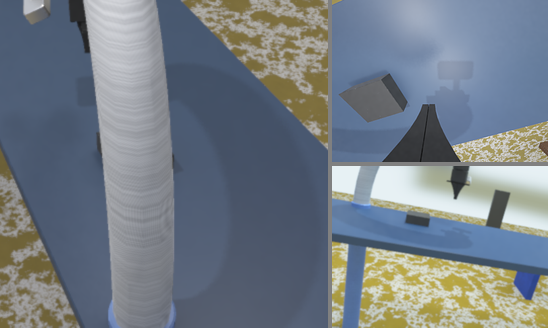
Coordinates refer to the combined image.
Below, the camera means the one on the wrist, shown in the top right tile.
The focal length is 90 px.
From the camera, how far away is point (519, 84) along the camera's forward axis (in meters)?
0.254

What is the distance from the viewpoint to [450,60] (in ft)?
0.688

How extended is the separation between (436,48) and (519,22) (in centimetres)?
18.7

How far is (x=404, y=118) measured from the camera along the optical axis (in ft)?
0.928

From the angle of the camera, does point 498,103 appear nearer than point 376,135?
Yes

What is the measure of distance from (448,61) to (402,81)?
0.130 meters

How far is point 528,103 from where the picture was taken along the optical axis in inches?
11.41

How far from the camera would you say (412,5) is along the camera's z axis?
0.528 feet

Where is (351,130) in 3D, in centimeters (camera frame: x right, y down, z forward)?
(-29.6, 16.7, 29.0)

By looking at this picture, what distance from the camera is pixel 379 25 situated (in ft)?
0.562

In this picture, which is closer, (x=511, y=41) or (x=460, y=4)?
(x=460, y=4)

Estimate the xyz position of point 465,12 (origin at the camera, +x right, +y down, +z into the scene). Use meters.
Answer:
(0.050, -0.136, 0.171)

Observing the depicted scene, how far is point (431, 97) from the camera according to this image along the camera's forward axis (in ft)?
0.830

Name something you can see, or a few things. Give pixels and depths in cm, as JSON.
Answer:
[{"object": "box", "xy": [376, 98], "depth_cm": 19.6}]

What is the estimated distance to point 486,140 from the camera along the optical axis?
1.632m

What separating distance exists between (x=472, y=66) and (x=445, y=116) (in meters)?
0.184

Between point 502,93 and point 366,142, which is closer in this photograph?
point 502,93

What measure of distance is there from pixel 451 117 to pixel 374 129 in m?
0.266
